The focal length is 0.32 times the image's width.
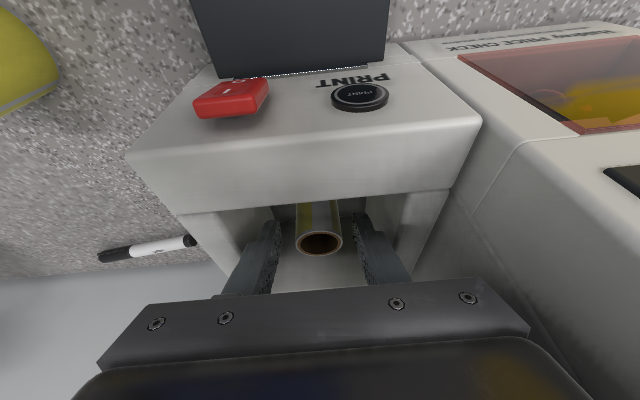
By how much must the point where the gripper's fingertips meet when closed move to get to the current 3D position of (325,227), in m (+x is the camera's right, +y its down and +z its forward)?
(0.006, -0.003, -0.025)

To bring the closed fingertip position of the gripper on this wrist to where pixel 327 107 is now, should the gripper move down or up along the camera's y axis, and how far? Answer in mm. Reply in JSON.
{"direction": "up", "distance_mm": 58}

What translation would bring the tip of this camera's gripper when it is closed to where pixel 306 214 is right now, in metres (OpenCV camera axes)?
(-0.007, -0.011, -0.015)

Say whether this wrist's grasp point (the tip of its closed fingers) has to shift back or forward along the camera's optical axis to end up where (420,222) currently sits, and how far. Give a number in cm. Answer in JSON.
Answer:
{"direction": "back", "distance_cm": 4.5}

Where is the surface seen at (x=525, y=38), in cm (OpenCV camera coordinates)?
(11.9, -9.3, 13.0)

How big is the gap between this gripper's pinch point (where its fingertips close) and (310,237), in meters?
0.009

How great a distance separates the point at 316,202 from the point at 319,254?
3.7 centimetres

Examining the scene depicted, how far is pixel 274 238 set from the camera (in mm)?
139

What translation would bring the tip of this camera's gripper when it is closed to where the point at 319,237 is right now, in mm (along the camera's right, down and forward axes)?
(2, 7, 4)

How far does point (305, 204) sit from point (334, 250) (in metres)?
0.037

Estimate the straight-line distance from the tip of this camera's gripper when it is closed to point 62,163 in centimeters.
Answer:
24.5

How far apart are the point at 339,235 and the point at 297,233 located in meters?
0.027

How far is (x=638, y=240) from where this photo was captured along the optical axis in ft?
0.142

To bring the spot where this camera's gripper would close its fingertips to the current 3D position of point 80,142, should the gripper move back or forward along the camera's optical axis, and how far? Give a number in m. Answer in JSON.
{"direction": "forward", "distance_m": 0.030}

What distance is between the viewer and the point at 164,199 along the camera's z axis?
96 mm

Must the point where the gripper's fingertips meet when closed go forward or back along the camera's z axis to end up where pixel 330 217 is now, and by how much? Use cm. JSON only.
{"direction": "back", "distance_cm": 1.8}

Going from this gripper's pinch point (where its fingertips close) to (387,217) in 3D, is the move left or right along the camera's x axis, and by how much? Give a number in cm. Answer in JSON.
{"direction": "right", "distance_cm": 4.5}

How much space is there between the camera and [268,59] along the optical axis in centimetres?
12.1

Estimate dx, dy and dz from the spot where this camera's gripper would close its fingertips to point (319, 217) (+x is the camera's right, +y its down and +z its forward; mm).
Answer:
(2, -9, -19)

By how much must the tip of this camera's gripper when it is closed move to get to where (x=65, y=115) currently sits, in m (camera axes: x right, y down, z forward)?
(-0.197, -0.086, 0.013)
